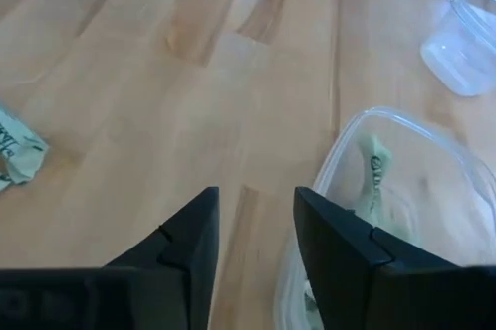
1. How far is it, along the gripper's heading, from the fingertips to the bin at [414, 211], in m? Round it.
0.09
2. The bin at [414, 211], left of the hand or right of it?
right
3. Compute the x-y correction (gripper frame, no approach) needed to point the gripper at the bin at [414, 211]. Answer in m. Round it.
0.11 right; 0.06 down
